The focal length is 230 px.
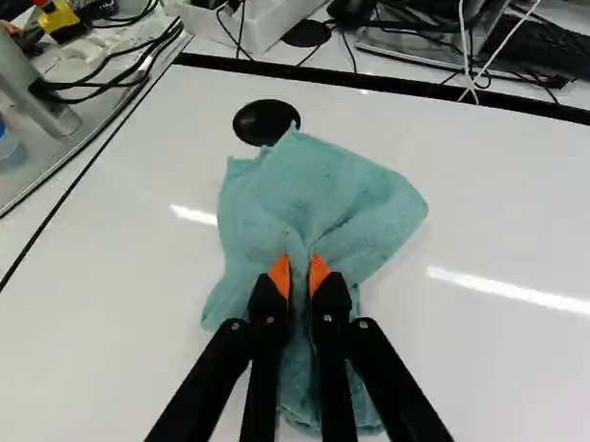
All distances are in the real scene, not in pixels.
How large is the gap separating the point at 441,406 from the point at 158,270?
26.2 centimetres

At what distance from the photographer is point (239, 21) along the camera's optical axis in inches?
13.27

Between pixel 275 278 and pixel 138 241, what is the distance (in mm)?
173

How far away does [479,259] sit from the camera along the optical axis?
0.214m

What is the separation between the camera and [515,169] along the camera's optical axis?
261 millimetres

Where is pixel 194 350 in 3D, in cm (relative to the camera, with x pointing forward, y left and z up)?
(18.5, 8.2, -10.5)

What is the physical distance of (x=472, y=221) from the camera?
0.232 m

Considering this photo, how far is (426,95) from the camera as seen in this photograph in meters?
0.335

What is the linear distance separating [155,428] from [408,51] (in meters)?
0.481

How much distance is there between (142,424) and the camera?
162mm

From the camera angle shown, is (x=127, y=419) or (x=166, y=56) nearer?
(x=127, y=419)

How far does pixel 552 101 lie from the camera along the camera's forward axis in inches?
12.16

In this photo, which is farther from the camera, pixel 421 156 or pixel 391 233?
pixel 421 156

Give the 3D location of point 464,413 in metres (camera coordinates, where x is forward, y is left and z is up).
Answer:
(0.160, -0.126, -0.144)

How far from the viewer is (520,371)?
6.71 inches

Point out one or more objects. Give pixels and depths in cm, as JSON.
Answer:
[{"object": "tabletop", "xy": [493, 363], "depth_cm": 17.4}, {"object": "towel", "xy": [320, 195], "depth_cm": 21.8}, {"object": "round black disc", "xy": [268, 121], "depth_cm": 30.6}]

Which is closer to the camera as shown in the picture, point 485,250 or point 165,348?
point 165,348

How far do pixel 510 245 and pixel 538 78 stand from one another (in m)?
0.287
